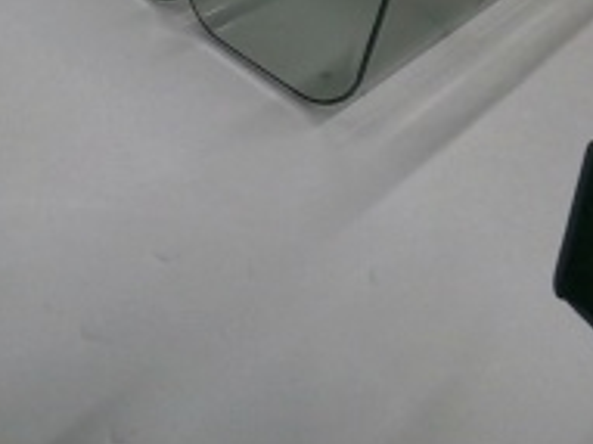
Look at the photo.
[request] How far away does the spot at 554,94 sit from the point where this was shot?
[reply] 20.7 centimetres
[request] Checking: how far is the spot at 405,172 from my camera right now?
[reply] 17.6 centimetres
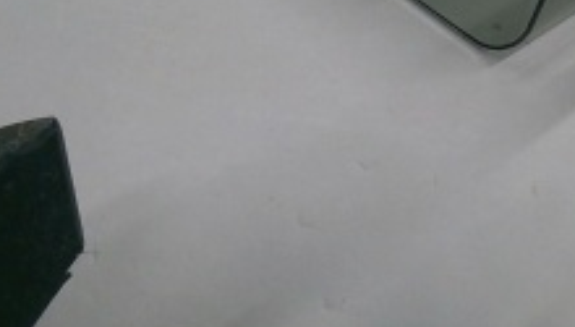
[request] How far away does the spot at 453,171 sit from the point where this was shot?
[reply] 14.9 centimetres
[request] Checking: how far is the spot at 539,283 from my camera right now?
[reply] 13.0 centimetres
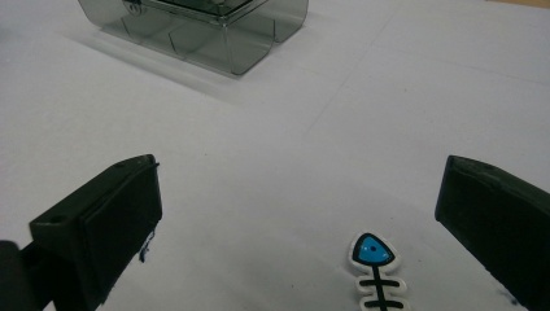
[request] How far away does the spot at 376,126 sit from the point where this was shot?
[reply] 18.1 centimetres
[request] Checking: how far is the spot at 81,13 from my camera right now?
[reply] 31.5 centimetres
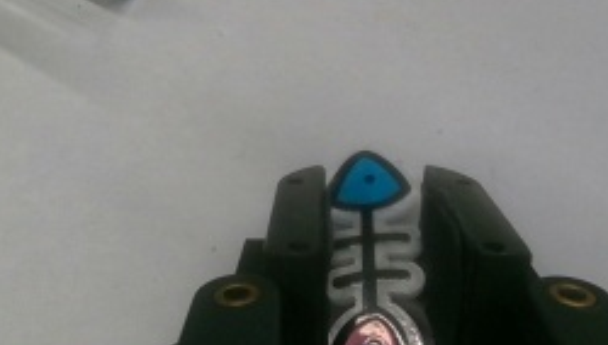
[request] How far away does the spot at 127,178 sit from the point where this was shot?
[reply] 12.4 centimetres
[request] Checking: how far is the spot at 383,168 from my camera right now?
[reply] 9.5 centimetres
